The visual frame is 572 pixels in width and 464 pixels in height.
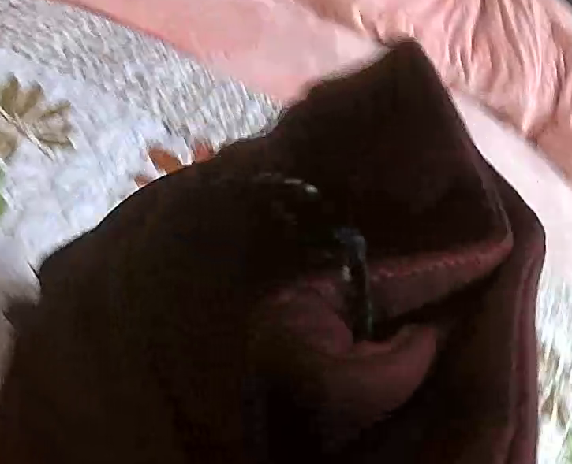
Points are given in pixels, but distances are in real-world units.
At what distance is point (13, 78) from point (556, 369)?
2.135 ft

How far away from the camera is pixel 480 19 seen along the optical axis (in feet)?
3.87

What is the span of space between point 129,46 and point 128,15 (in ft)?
0.39

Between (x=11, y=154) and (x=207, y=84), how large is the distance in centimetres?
26.8

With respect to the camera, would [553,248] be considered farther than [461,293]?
Yes

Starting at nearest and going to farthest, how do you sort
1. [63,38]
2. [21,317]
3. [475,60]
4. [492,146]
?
[21,317], [63,38], [492,146], [475,60]

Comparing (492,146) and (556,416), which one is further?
(492,146)

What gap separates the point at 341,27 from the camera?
1094 millimetres

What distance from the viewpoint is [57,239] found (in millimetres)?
296

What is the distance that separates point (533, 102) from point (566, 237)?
57.2cm

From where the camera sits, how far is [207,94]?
52.5 centimetres

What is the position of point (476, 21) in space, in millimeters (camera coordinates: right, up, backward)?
(487, 604, -1178)

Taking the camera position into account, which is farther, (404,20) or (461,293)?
(404,20)

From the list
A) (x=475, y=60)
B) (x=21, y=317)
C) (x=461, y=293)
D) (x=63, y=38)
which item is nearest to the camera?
(x=461, y=293)

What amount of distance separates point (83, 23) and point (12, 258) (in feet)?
1.24

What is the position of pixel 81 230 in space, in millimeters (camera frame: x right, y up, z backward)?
(-140, 6, -311)

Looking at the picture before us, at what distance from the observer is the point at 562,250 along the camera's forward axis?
79.1cm

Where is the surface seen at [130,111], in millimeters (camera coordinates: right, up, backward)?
(-149, 116, -434)

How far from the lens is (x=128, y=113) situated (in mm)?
430

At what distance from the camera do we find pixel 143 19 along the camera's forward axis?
61.0cm

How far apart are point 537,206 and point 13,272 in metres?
0.93

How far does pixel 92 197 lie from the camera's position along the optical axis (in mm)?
337

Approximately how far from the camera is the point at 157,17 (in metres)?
0.63
